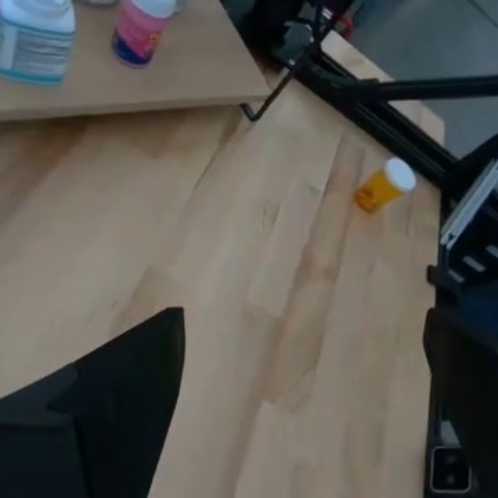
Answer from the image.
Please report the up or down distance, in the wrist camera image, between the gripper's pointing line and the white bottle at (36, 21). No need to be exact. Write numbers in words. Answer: Up ten centimetres
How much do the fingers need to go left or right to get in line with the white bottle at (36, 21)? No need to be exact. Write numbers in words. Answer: Left seventeen centimetres
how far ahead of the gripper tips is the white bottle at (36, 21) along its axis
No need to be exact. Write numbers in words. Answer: Twenty-four centimetres
